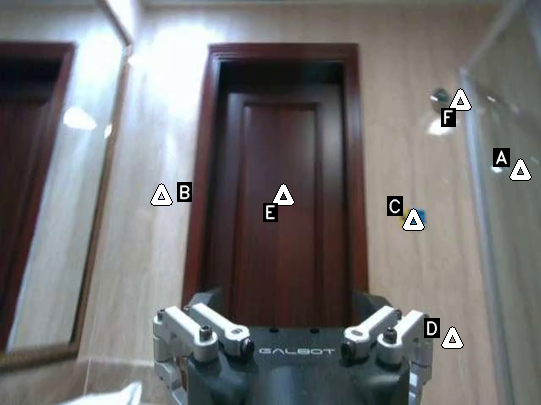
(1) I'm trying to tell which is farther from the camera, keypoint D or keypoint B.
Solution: Keypoint B.
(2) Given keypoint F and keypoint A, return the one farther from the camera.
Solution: Keypoint F.
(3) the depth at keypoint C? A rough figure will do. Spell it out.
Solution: One hundred twenty-four centimetres.
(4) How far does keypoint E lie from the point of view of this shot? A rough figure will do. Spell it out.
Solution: One hundred forty centimetres.
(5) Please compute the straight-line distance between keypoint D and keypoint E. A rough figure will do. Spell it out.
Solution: Eighty-seven centimetres.
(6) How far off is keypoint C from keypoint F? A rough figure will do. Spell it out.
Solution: Fifty-four centimetres.
